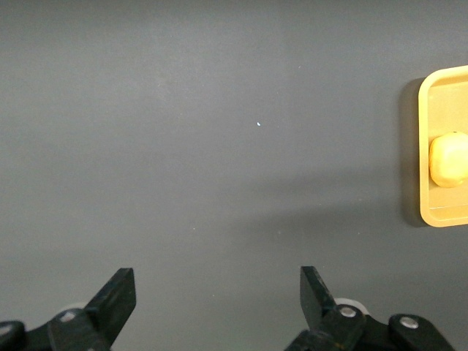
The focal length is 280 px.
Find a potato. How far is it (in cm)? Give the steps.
Position in the image: (450, 160)
Endpoints: (448, 133), (448, 187)
Size in pixels = 187 - 133 = 54 px
Physical size ≈ 8.7 cm
Distance = focal length * physical size / size in pixels = 280 * 8.7 / 54 = 45.1 cm
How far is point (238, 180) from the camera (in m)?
0.505
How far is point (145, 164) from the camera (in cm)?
50.3
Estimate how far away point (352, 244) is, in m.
0.525
